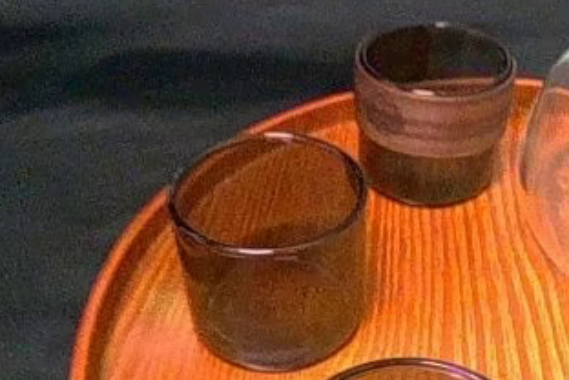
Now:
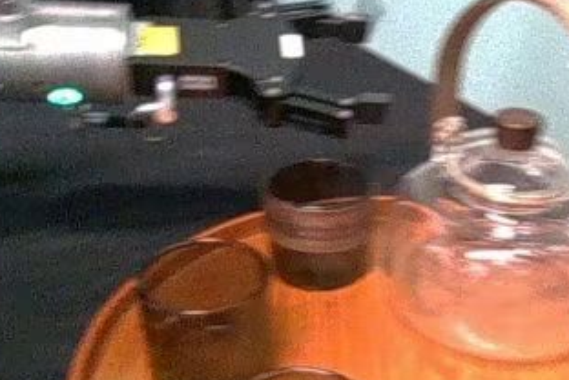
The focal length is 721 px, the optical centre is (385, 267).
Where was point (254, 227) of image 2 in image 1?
[338, 114]
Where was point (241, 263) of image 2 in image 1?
[319, 170]
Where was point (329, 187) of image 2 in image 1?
[449, 63]
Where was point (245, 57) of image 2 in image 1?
out of view
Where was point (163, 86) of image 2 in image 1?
out of view
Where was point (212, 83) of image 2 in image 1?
out of view
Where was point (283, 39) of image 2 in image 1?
out of view
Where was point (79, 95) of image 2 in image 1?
out of view
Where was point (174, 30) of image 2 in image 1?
out of view
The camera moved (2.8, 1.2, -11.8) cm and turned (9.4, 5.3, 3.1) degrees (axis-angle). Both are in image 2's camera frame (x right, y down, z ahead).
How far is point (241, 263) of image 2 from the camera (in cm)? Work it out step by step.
In image 1: (319, 170)
Lens distortion: small
Corrected for the turn = (319, 170) rotated by (-9.4, -5.3, -3.1) degrees = (250, 294)
Disparity in y = 294 − 263 = 31 px
Pixels from centre = 294 − 267 = 27 px
Depth = (focal length × move down − pixels from centre × move ahead) / disparity = (721 × 1.2 − 27 × (-11.8)) / 31 = (865.2 − (-318.6)) / 31 = 1183.8 / 31 = 38.2 cm
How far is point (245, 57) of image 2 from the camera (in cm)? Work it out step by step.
In image 1: out of view, so can't triangulate
Depth by eye ≈ 43.0 cm
